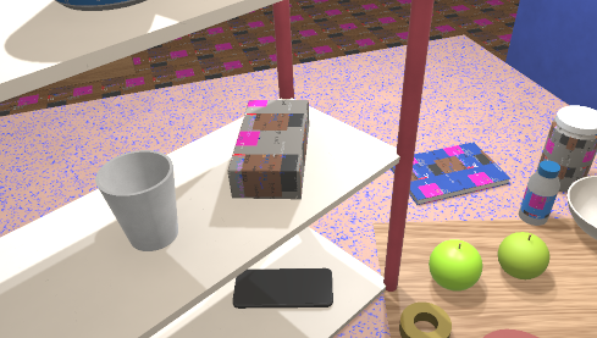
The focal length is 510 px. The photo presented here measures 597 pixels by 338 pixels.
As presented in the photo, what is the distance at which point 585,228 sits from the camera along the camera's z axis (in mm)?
766

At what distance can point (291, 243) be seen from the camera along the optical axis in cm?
80.1

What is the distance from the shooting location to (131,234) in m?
0.465

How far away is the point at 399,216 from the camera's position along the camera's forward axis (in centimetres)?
63.8

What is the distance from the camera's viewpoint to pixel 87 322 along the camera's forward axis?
1.363 ft

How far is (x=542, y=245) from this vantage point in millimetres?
705

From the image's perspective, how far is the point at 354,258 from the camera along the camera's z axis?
0.770m

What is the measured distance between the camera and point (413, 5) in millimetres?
485

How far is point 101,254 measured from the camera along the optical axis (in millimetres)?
478
